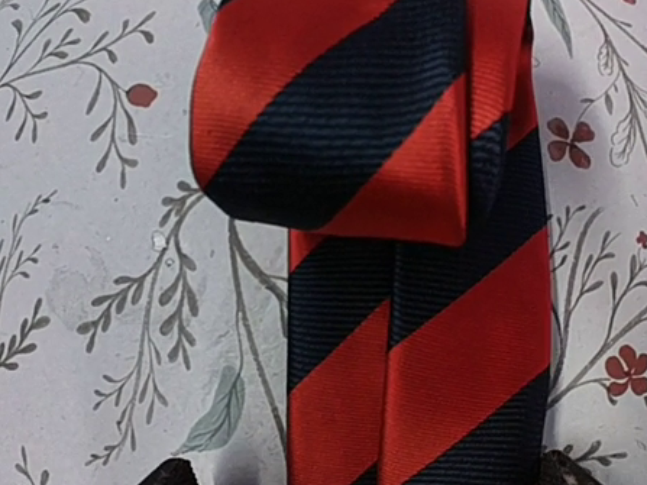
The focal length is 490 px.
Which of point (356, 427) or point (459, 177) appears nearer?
point (459, 177)

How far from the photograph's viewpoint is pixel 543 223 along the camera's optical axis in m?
0.101

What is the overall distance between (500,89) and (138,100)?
0.355 ft

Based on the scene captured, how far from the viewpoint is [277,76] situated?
0.071 m

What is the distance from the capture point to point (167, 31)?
14.0cm

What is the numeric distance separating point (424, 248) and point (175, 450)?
0.076m

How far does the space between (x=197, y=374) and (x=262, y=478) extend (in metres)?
0.029

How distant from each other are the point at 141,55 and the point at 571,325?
14.2 cm

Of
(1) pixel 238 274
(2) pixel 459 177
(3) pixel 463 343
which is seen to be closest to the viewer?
(2) pixel 459 177

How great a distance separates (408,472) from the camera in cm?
9.2

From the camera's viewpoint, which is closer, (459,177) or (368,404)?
(459,177)

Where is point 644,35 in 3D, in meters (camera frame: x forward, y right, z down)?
(0.114, 0.093, -0.060)

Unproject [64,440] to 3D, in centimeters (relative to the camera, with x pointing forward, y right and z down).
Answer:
(11.5, -7.1, 5.4)

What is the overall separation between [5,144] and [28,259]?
45 mm

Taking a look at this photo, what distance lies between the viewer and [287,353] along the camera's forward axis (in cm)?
10.7

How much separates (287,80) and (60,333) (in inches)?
3.85

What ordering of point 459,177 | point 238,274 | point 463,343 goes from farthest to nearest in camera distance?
point 238,274 > point 463,343 > point 459,177

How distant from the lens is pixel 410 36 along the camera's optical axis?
0.067 metres

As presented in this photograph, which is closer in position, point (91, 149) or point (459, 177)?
point (459, 177)

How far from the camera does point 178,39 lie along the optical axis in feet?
0.453

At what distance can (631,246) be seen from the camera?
10.2 centimetres

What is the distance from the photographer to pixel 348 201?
7.3 cm

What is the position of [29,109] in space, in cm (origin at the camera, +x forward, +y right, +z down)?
(14.4, -10.0, -4.4)
